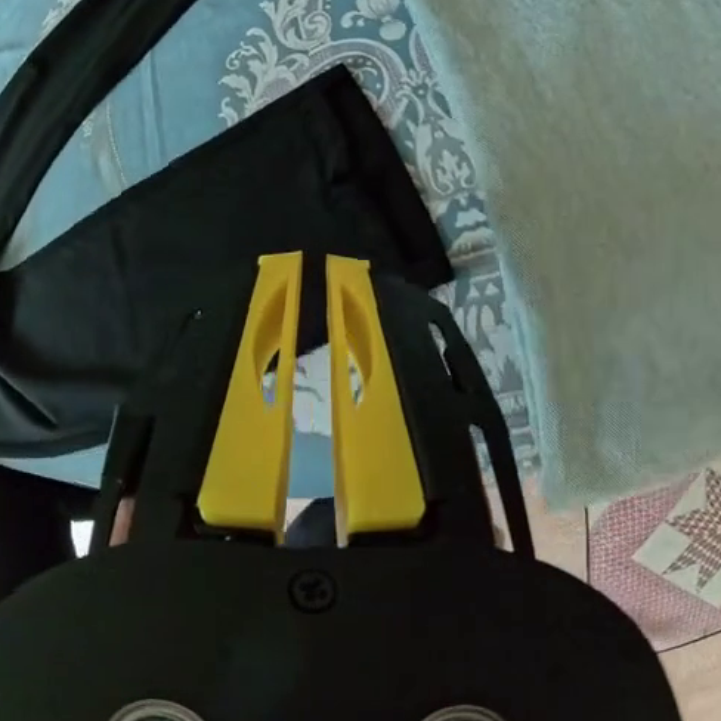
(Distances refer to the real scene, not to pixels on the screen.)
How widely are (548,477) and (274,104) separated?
0.234m

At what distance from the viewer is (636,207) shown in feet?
0.421

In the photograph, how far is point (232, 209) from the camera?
8.77 inches

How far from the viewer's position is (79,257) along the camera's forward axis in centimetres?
27.7

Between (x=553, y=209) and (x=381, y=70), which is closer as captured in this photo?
(x=553, y=209)

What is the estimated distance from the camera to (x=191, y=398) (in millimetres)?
76

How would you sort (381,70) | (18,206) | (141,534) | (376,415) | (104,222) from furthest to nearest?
(18,206) → (104,222) → (381,70) → (376,415) → (141,534)

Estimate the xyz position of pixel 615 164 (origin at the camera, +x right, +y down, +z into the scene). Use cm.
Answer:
(9.6, -6.7, 12.7)

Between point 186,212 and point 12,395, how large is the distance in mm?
270

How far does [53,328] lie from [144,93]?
208mm

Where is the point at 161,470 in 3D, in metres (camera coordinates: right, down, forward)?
(-0.033, 0.020, 0.066)

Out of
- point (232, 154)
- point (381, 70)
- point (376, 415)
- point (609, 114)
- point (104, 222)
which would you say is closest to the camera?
point (376, 415)

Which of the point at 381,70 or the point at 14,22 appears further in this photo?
the point at 14,22

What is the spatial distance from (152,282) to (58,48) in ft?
1.000

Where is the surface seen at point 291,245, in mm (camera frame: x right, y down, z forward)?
(-36, -60, 211)

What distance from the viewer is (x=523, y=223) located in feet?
0.442

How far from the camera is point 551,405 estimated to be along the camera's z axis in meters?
0.140

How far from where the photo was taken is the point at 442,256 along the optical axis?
0.186 metres

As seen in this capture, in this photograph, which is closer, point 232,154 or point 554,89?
point 554,89

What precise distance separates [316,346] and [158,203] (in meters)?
0.148

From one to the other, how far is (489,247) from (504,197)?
4.7 centimetres

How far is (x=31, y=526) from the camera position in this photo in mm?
349

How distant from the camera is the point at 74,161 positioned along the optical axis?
276 millimetres
